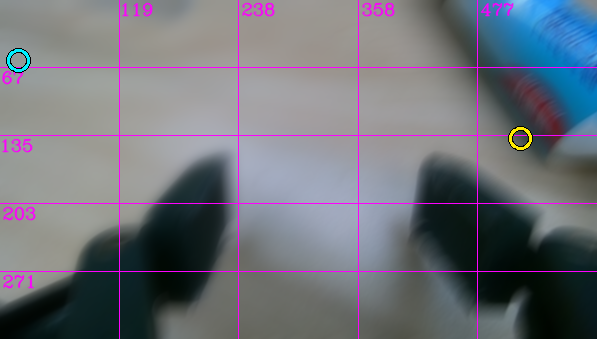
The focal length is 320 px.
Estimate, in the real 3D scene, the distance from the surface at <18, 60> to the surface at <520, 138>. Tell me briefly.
Somewhere around 9.9 in.
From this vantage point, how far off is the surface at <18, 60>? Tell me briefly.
Somewhere near 6.7 in.
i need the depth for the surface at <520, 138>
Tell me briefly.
Depth: 5.1 in.
